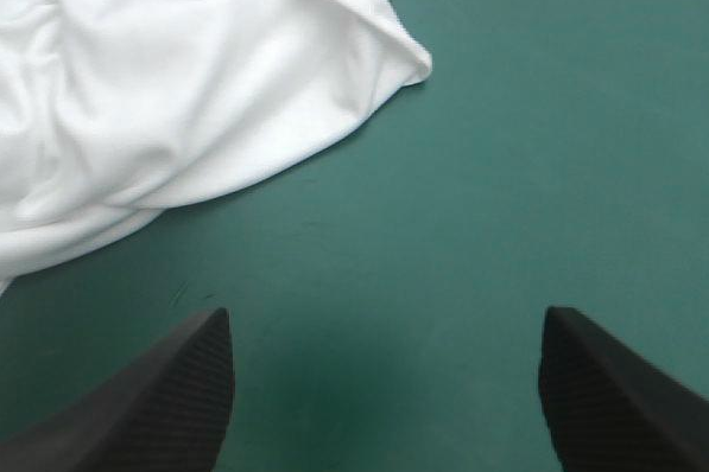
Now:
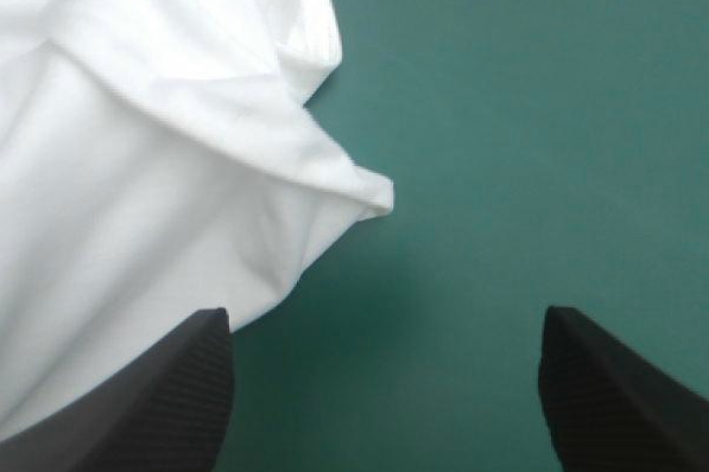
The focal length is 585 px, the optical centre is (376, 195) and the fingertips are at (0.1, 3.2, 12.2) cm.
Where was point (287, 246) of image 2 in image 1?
[365, 78]
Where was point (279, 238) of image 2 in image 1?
[360, 72]
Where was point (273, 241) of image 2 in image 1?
[356, 76]
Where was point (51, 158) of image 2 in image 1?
out of view
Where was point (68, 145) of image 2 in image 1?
out of view
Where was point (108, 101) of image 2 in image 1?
out of view
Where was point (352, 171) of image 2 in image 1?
[404, 32]
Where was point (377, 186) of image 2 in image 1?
[420, 49]
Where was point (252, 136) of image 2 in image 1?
out of view
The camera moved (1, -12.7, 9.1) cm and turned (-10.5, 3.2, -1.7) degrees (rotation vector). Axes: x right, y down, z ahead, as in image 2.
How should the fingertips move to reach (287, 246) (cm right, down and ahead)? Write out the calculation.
Match in image 1: (365, 78)
Lens distortion: small
Corrected for the turn = (365, 78) rotated by (10.5, -3.2, 1.7) degrees = (336, -40)
Disparity in y = -40 - 246 = -286 px
Pixels from centre = -40 - 195 = -235 px
Depth = (focal length * move down - pixels from centre * move ahead) / disparity = (585 * (-12.7) - (-235) * 9.1) / (-286) = (-7429.5 - (-2138.5)) / (-286) = -5291 / (-286) = 18.5 cm
Right of the camera = (x - centre x) * depth / focal length = (287 - 376) * 18.5 / 585 = -2.8 cm
Down from the camera = (y - centre y) * depth / focal length = (246 - 195) * 18.5 / 585 = 1.6 cm
From the fingertips = (right, down, depth) - fingertips = (-2.8, 1.6, 18.5) - (0.1, 3.2, 12.2) = (-2.9, -1.6, 6.3) cm
If I closed now, would that point be between the fingertips? no
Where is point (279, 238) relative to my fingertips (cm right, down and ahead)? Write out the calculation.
Match in image 1: (360, 72)
Lens distortion: small
Corrected for the turn = (360, 72) rotated by (10.5, -3.2, 1.7) degrees = (331, -47)
Disparity in y = -47 - 238 = -285 px
Pixels from centre = -47 - 195 = -242 px
Depth = (focal length * move down - pixels from centre * move ahead) / disparity = (585 * (-12.7) - (-242) * 9.1) / (-285) = (-7429.5 - (-2202.2)) / (-285) = -5227.3 / (-285) = 18.3 cm
Right of the camera = (x - centre x) * depth / focal length = (279 - 376) * 18.3 / 585 = -3.0 cm
Down from the camera = (y - centre y) * depth / focal length = (238 - 195) * 18.3 / 585 = 1.3 cm
From the fingertips = (right, down, depth) - fingertips = (-3.0, 1.3, 18.3) - (0.1, 3.2, 12.2) = (-3.1, -1.9, 6.1) cm
If I closed now, would that point be between the fingertips? no
